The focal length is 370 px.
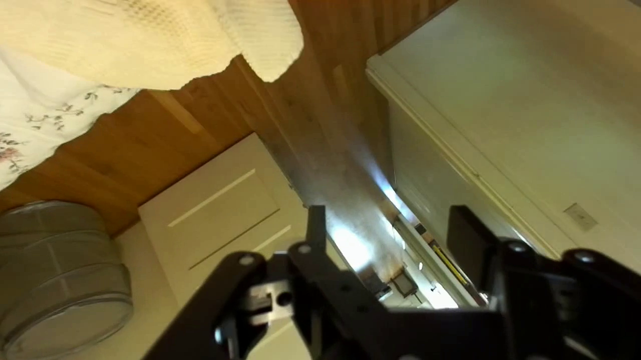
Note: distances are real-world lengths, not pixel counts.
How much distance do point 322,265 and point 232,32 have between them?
244 millimetres

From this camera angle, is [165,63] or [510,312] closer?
[510,312]

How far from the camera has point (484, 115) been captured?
5.113 feet

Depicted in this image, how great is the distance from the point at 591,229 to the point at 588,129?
1.292 ft

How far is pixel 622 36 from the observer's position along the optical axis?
1.497 m

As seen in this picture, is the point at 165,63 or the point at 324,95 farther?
the point at 324,95

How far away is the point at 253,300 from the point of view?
0.112 m

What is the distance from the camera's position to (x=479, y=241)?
0.134 meters

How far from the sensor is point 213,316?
0.301ft

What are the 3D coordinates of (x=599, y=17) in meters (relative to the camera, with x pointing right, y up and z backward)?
(1.173, 0.698, -1.558)

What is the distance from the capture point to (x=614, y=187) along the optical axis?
52.26 inches

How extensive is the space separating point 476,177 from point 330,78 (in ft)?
2.605

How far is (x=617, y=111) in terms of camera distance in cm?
140.4

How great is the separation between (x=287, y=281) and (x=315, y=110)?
5.814 feet

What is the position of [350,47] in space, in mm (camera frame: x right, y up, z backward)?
(127, 608, -1659)

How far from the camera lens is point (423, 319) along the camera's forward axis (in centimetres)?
9.3

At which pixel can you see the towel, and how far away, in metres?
(150,40), 0.280 metres

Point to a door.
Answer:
[215, 210]

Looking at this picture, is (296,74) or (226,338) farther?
(296,74)
